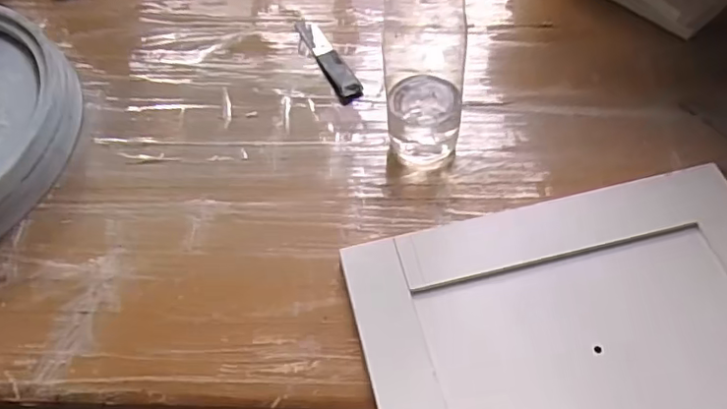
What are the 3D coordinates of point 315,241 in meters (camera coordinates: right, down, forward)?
(-0.035, 0.027, 0.420)

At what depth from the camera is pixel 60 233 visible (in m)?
0.43

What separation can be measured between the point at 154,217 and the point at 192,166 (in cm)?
5.3

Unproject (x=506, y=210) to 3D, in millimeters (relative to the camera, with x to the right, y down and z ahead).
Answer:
(105, 5, 427)

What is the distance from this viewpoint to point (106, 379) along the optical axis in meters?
0.37

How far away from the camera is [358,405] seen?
14.09 inches

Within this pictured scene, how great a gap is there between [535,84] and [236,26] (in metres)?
0.28

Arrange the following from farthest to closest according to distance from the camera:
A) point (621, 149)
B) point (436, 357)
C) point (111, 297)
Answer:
point (621, 149) → point (111, 297) → point (436, 357)

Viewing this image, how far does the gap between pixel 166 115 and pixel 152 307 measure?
0.18 metres

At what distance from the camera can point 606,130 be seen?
0.47 meters

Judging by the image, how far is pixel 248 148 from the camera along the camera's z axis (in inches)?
18.63

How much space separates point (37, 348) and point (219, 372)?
12.4 cm

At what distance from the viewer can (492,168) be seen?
456mm

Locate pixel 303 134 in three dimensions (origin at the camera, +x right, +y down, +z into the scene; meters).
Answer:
(-0.050, -0.058, 0.481)

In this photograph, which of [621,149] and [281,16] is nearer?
[621,149]

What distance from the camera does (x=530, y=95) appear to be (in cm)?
49.5

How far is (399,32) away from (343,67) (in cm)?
6.9

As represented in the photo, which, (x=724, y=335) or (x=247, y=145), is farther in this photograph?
(x=247, y=145)

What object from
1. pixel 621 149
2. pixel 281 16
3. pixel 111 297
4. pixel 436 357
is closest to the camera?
pixel 436 357

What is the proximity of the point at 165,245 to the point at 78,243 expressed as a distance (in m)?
0.06

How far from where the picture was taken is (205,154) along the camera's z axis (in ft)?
1.55

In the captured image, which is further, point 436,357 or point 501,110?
point 501,110

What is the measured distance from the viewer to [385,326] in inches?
14.68
